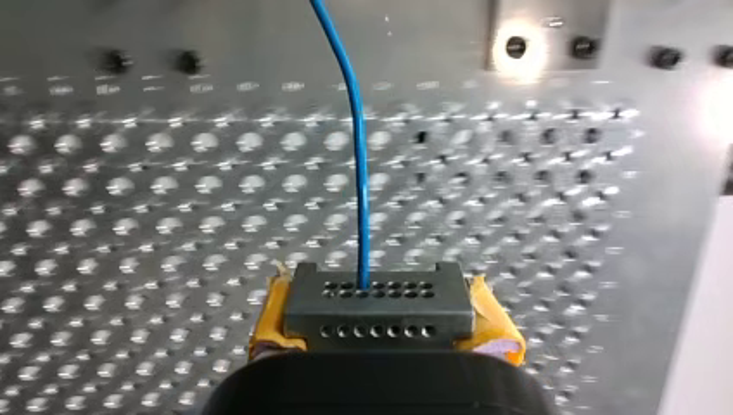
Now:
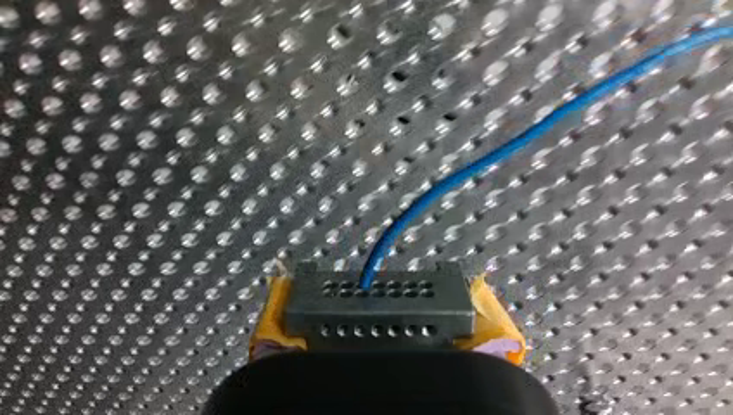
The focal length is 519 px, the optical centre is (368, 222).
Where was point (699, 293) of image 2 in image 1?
out of view
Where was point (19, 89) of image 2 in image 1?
out of view
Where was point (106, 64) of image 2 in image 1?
out of view
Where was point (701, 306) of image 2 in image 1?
out of view
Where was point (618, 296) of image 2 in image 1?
out of view
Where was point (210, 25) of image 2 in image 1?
out of view
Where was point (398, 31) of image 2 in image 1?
out of view
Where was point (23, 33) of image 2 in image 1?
out of view
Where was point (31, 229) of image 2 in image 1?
out of view
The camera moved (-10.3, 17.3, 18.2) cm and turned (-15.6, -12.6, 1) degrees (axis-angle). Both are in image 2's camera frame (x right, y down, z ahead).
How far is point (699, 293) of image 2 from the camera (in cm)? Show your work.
Same point in image 1: out of view, so can't triangulate
Depth by eye ~ 25.7 cm
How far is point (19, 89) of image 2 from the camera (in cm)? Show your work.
Same point in image 1: out of view, so can't triangulate
Depth by eye ~ 23.8 cm
